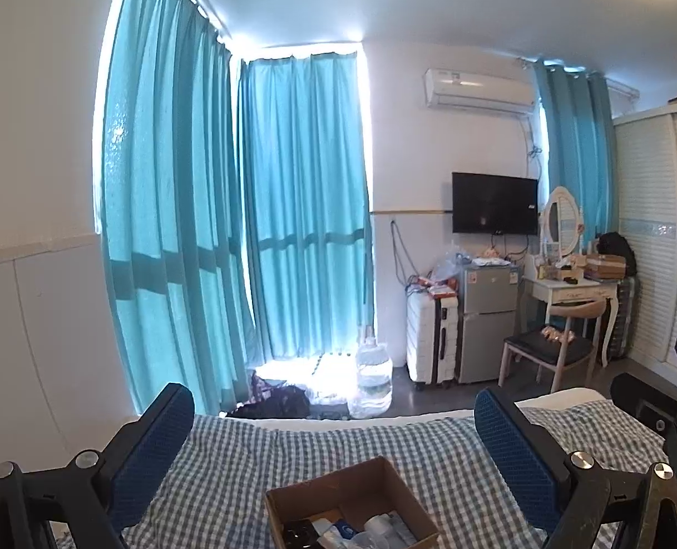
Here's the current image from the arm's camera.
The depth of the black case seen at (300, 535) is 434 millimeters.
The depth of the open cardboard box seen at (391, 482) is 507 millimeters.
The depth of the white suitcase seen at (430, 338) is 2089 millimeters.
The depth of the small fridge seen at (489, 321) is 2086 millimeters.
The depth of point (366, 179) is 2441 millimeters.
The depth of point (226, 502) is 519 millimeters.
